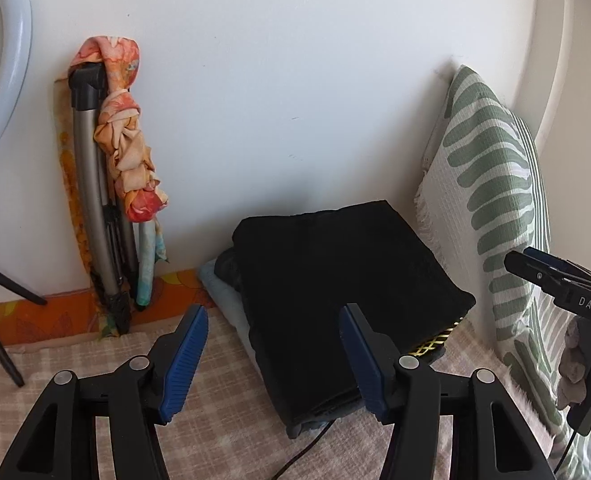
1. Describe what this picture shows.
Black gripper fingers with blue pads reach toward a folded black cloth on a checkered beige fabric surface, with a folded tripod-like stand wrapped in a colorful scarf and a green and white patterned cushion against a white wall.
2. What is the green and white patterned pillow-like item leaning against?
It is leaning against the wall.
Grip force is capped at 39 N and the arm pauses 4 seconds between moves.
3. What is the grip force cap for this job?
The grip force is capped at 39 N.
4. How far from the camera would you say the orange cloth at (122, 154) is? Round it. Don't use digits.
Nineteen centimetres
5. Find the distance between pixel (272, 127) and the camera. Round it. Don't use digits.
Thirty-three centimetres
